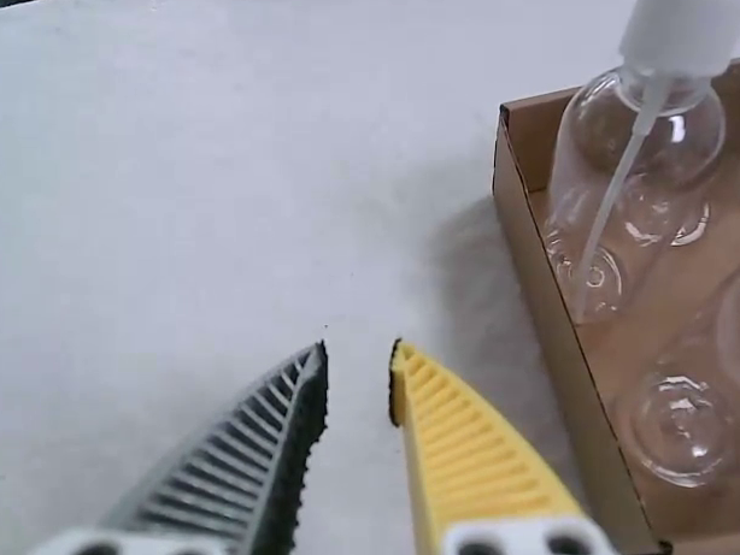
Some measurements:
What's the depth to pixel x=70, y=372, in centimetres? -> 25.8
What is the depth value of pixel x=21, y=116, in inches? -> 13.9
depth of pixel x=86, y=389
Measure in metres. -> 0.253
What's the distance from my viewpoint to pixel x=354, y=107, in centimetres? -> 32.3
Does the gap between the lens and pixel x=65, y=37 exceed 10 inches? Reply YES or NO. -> YES
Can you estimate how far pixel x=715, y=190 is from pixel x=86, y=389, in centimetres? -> 32.2
